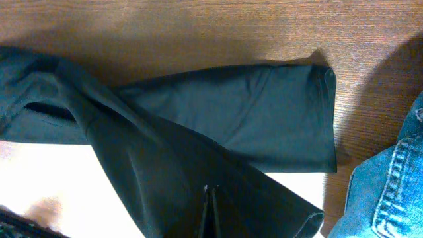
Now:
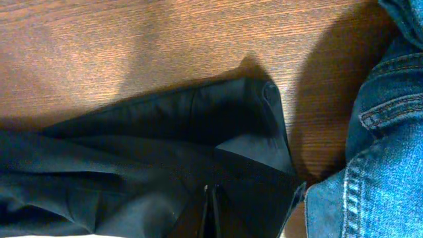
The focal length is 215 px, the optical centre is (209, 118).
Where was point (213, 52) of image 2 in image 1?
[306, 46]
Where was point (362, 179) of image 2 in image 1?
[409, 151]
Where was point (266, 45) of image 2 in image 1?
[349, 48]
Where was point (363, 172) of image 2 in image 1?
[411, 146]
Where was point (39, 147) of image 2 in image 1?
[155, 92]
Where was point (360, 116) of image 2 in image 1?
[417, 111]
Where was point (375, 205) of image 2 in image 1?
[415, 171]
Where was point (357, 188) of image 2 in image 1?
[403, 158]
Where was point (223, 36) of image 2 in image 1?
[316, 36]
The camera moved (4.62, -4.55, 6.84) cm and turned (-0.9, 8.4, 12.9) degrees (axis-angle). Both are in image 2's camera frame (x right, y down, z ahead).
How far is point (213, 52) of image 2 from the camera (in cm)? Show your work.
Match in image 1: (306, 46)
Lens distortion: small
Corrected for the turn = (306, 46) rotated by (0.9, -8.4, -12.9) degrees = (253, 30)
Parallax in x = 253 − 213 = 40 px
Pixels from centre = 253 − 209 = 44 px
Depth = (focal length × move right − pixels from centre × move ahead) / parallax = (215 × 4.62 − 44 × 6.84) / 40 = (993.3 − 300.96) / 40 = 692.34 / 40 = 17.3 cm
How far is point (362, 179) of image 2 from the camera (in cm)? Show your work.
Match in image 1: (409, 151)
Lens distortion: small
Corrected for the turn = (409, 151) rotated by (0.9, -8.4, -12.9) degrees = (359, 107)
Parallax in y = 107 − 179 = -72 px
Pixels from centre = 107 − 118 = -11 px
Depth = (focal length × move down − pixels from centre × move ahead) / parallax = (215 × (-4.55) − (-11) × 6.84) / (-72) = (-978.25 − (-75.24)) / (-72) = -903.01 / (-72) = 12.5 cm
